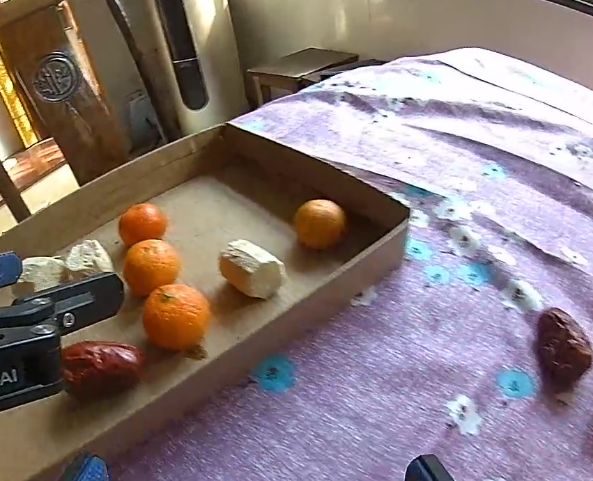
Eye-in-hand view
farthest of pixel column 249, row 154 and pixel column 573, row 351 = pixel column 249, row 154
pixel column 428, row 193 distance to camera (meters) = 0.32
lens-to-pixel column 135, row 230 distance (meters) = 0.28
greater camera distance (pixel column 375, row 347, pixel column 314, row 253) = pixel column 314, row 253
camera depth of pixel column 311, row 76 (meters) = 1.43
